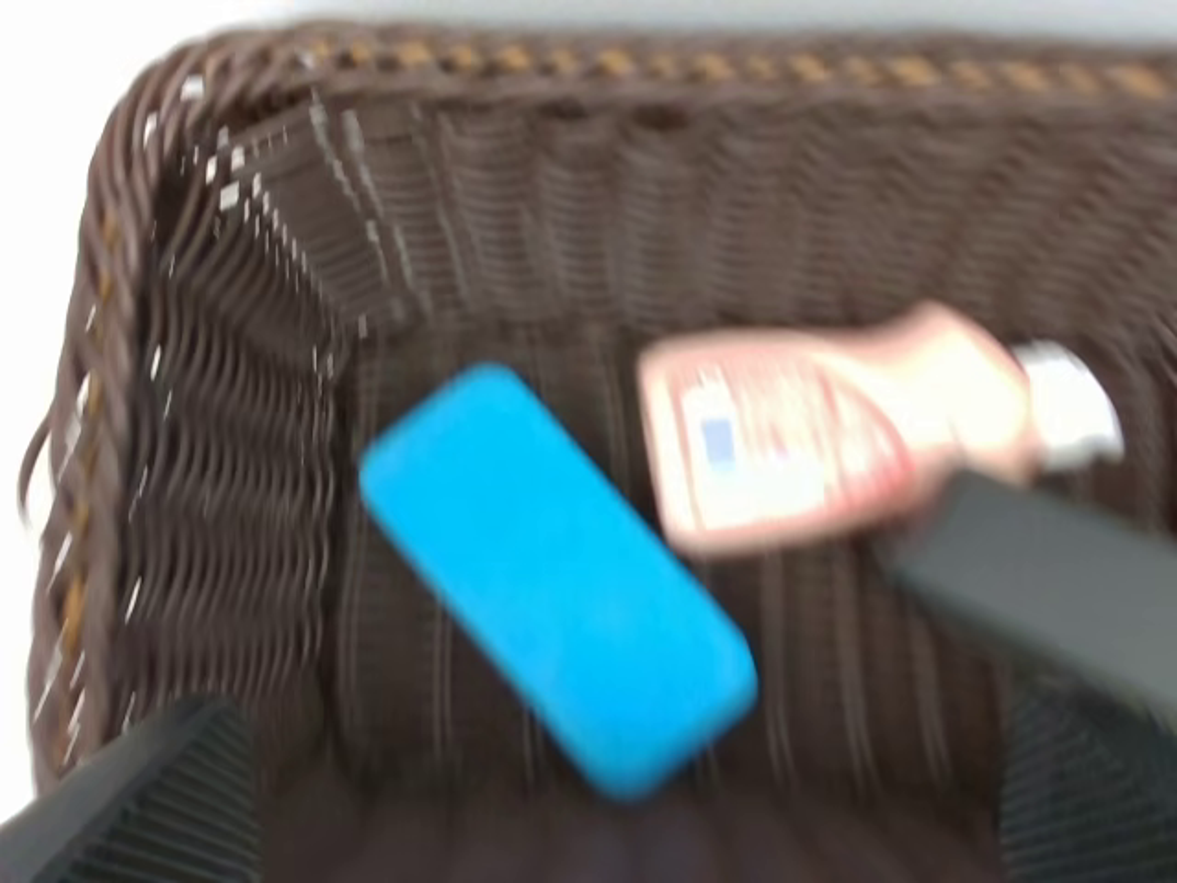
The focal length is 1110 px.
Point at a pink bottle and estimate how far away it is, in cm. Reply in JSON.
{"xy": [828, 433], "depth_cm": 27.2}
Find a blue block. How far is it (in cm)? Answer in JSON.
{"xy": [554, 580], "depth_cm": 27.1}
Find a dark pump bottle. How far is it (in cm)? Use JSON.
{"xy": [1049, 573], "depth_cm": 23.0}
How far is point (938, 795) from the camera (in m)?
0.288
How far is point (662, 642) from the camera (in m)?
0.273
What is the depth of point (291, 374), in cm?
29.0
